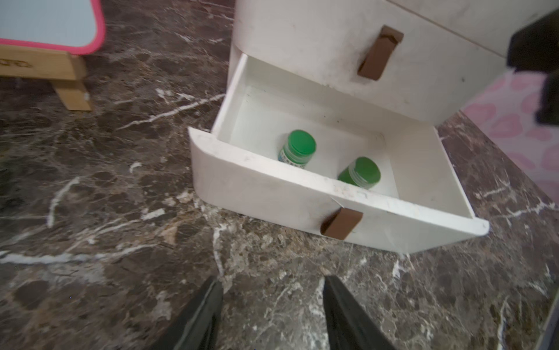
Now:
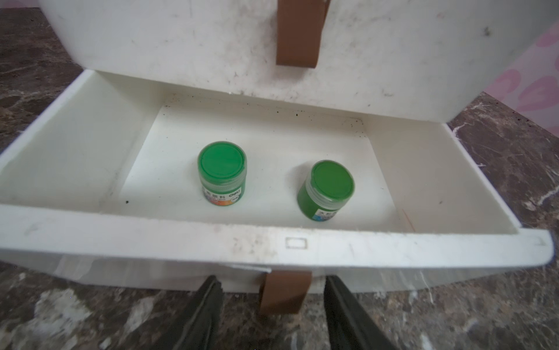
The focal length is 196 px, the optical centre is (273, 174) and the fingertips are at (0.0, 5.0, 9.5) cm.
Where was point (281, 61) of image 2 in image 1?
[360, 74]
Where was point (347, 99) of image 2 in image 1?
[384, 101]
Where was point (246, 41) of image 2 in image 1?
[343, 59]
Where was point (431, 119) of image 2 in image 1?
[427, 121]
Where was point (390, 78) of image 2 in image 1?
[410, 93]
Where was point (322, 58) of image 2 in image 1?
[382, 76]
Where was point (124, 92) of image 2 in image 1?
[248, 72]
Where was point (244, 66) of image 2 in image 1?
[336, 71]
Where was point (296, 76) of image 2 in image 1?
[362, 82]
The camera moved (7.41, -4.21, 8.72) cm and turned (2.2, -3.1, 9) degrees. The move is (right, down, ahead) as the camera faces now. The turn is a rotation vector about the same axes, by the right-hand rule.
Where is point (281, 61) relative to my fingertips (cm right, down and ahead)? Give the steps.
Match in image 1: (360, 74)
Lens distortion: small
With the camera's turn undone = (360, 74) rotated by (-2.2, 3.1, -9) degrees = (355, 68)
Disparity in x = 355 - 281 = 74 px
Pixels from centre = 355 - 273 = 82 px
Depth = (focal length * move right - pixels from centre * move ahead) / disparity = (196 * 7.41 - 82 * 8.72) / 74 = (1452.36 - 715.04) / 74 = 737.32 / 74 = 10.0 cm
Right of the camera ~ 0.4 cm
Down from the camera ~ -5.3 cm
From the fingertips = (right, down, depth) - fingertips = (0.4, -5.3, 10.0) - (0.0, 5.0, 9.5) = (0.4, -10.3, 0.5) cm
Would the fingertips close on that exact spot? no
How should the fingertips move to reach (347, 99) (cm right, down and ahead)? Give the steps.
Match in image 1: (384, 101)
Lens distortion: small
With the camera's turn undone = (384, 101) rotated by (-2.2, 3.1, -9) degrees = (384, 90)
Disparity in x = 384 - 347 = 37 px
Pixels from centre = 384 - 273 = 111 px
Depth = (focal length * move right - pixels from centre * move ahead) / disparity = (196 * 7.41 - 111 * 8.72) / 37 = (1452.36 - 967.92) / 37 = 484.44 / 37 = 13.1 cm
Right of the camera ~ 5.0 cm
Down from the camera ~ -4.6 cm
From the fingertips = (right, down, depth) - fingertips = (5.0, -4.6, 13.1) - (0.0, 5.0, 9.5) = (5.0, -9.6, 3.6) cm
Would the fingertips close on that exact spot? no
